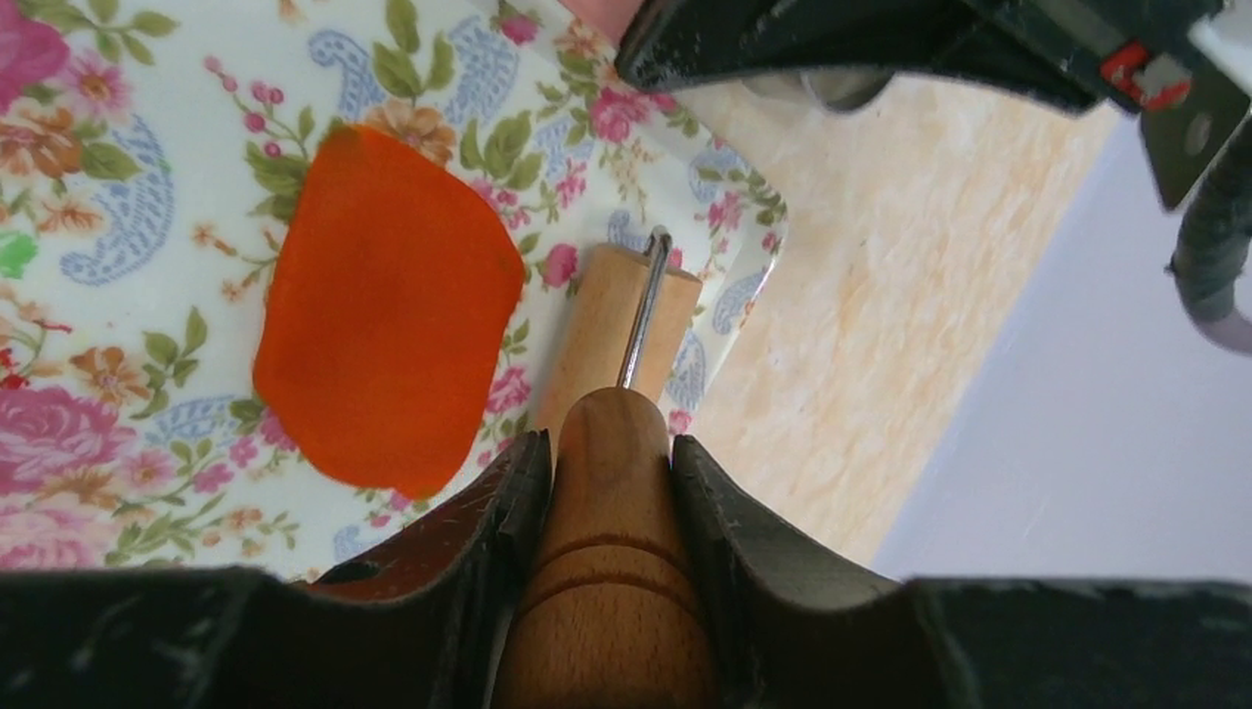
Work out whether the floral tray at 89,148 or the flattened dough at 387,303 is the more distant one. That's the flattened dough.
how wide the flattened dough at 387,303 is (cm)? I'd put it at 7.4 cm.
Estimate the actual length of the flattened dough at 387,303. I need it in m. Probably 0.105 m.
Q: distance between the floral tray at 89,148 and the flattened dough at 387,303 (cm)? I get 7.3 cm.
